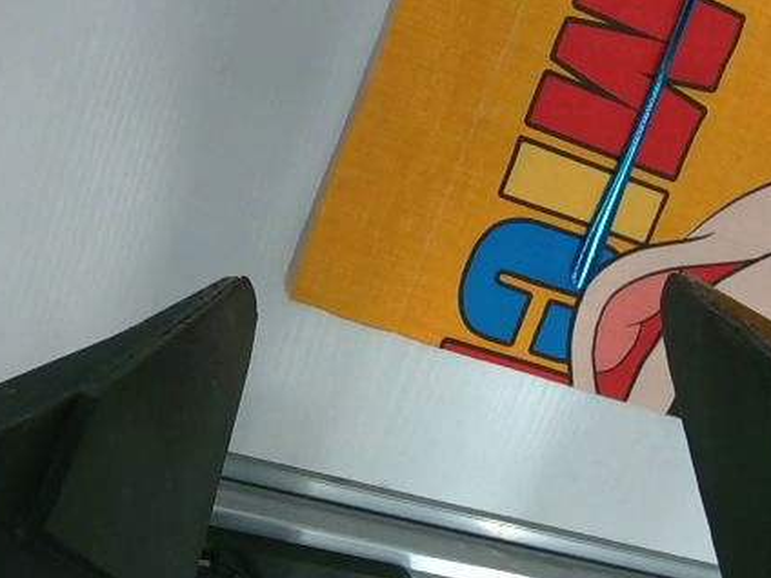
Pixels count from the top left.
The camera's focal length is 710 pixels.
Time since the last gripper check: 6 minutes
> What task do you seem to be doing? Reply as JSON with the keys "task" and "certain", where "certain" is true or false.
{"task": "handling a printed orange cloth or the shiny blue stick lying on it", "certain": false}
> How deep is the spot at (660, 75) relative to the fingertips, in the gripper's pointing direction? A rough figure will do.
15 centimetres
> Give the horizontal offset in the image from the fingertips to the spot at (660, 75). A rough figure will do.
Right: 9 centimetres
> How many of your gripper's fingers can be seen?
Two gripper fingers can be seen.
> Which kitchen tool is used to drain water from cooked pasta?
A colander
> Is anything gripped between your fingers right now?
No, nothing is gripped
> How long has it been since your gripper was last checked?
6 minutes
